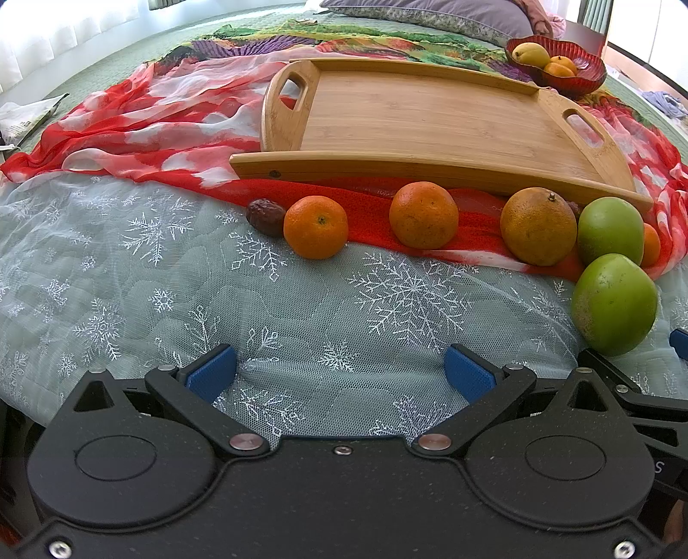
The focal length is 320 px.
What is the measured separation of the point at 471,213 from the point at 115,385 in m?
0.21

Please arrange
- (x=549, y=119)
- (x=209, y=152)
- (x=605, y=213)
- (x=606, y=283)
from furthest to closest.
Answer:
(x=549, y=119), (x=209, y=152), (x=605, y=213), (x=606, y=283)

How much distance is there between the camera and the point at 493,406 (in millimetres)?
70

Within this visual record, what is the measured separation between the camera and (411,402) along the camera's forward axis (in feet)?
0.43

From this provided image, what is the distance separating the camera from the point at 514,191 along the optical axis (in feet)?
0.68

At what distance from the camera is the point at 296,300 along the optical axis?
162 mm

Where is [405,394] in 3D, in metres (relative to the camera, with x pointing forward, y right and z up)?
(0.133, 0.028, -0.055)

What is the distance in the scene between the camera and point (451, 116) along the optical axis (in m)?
0.28

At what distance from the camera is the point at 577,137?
27.2 centimetres

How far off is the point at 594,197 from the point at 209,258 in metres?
0.29

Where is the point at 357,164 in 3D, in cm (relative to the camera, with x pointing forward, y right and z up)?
(20.1, 1.0, 6.9)

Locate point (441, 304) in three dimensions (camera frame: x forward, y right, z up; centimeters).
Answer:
(16.1, 5.1, -1.7)

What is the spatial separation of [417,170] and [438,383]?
5.35 inches

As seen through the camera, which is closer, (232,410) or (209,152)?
(232,410)

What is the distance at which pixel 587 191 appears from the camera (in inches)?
7.73

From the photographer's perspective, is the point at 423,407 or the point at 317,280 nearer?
the point at 423,407

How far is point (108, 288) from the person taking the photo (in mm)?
165

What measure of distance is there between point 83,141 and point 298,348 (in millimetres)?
354

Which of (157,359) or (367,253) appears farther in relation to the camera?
(367,253)

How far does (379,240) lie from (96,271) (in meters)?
0.19

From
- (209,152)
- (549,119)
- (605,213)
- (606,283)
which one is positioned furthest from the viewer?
(549,119)

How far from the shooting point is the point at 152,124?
284 millimetres

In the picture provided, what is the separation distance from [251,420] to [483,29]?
0.99m
